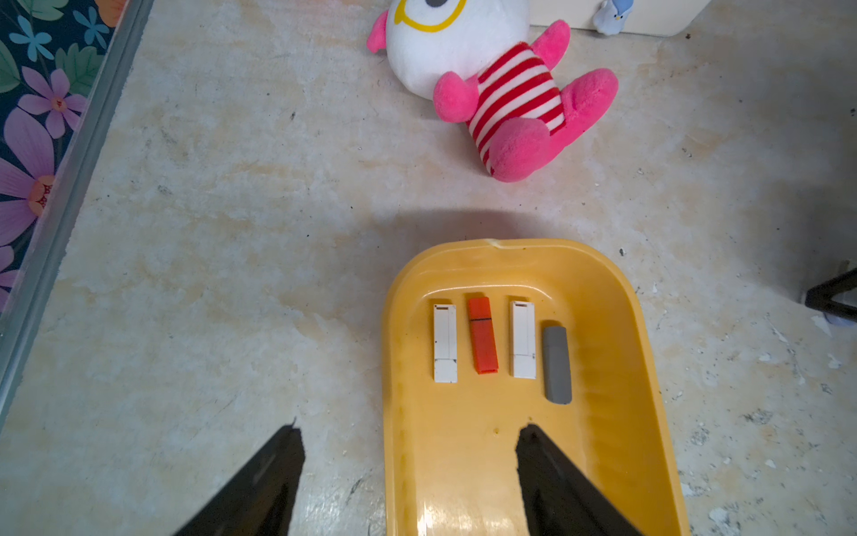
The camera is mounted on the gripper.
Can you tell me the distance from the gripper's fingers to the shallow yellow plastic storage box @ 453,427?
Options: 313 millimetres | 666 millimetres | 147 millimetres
147 millimetres
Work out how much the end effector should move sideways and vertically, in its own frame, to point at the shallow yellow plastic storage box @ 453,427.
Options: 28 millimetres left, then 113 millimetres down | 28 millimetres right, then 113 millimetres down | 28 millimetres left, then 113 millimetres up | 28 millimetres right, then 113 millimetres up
28 millimetres right, then 113 millimetres down
